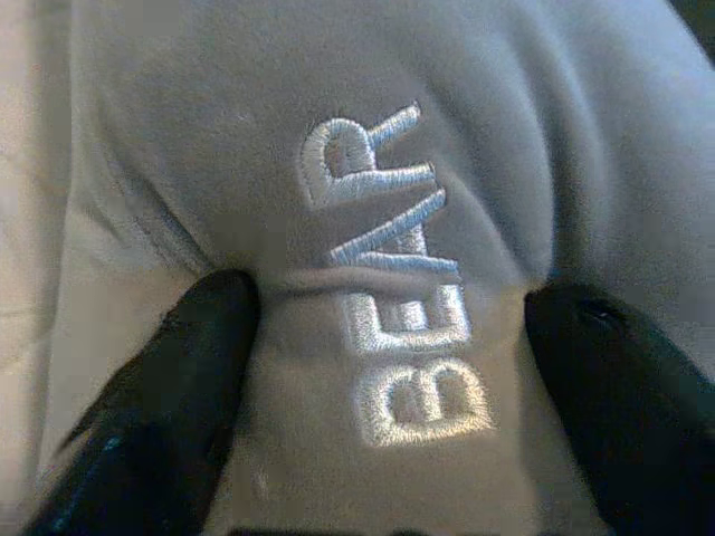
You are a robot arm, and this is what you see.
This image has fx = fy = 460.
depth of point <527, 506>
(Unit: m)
Approximately 0.075 metres.

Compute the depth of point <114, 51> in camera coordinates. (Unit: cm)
Approximately 9.5 centimetres.

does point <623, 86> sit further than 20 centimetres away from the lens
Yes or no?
No.

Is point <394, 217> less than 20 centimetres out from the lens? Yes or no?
Yes.

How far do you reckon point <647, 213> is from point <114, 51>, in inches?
About 4.5 inches, straight-line.

